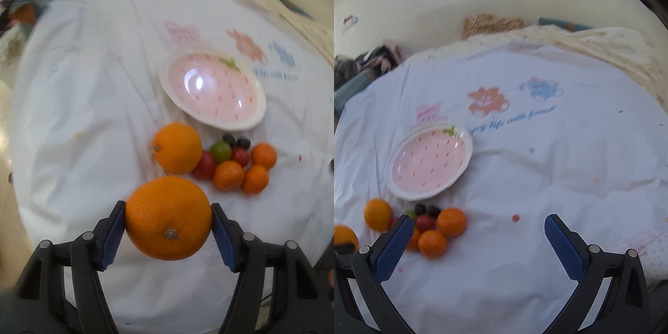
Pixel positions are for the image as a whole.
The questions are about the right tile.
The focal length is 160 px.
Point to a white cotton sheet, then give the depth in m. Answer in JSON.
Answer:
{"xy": [537, 180], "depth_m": 0.256}

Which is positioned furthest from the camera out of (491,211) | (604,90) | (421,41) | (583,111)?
(421,41)

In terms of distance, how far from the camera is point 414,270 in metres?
0.174

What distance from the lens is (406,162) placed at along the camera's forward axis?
1.022 feet

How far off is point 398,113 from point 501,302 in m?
0.549

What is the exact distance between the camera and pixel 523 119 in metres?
0.340

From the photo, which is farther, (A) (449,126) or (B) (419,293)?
(A) (449,126)

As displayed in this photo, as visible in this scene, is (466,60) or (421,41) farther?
(421,41)

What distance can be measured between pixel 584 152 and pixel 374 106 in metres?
0.711

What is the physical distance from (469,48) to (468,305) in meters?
1.133

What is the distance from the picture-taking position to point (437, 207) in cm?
23.6

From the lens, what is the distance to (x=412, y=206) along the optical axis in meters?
0.248

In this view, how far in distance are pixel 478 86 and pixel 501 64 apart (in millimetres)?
201

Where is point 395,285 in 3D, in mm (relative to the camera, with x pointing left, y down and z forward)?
(154, 185, 151)

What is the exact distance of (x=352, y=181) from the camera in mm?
261

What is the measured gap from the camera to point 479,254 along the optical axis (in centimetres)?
19.2

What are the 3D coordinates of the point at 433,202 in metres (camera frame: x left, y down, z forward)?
(0.115, 0.061, 0.250)

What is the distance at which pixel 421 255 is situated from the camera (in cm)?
19.2
